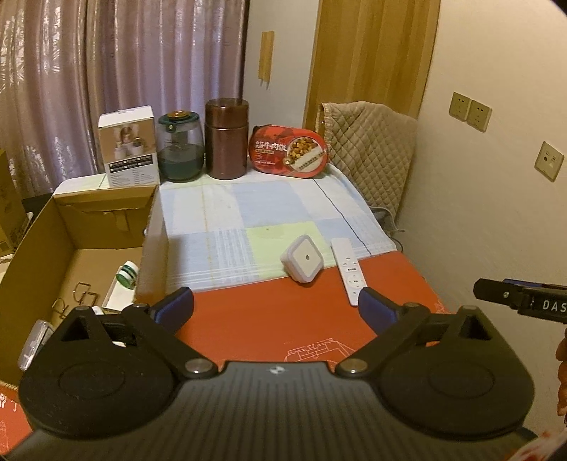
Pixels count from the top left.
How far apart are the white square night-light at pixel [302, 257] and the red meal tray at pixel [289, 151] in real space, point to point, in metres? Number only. 0.356
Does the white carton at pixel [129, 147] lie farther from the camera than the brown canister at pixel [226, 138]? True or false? False.
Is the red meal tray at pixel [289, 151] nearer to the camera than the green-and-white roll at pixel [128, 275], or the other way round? green-and-white roll
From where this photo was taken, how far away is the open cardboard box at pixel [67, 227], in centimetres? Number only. 37.7
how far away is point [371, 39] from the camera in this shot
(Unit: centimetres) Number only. 63.8
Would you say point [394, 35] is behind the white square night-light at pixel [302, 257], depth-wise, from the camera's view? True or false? True.
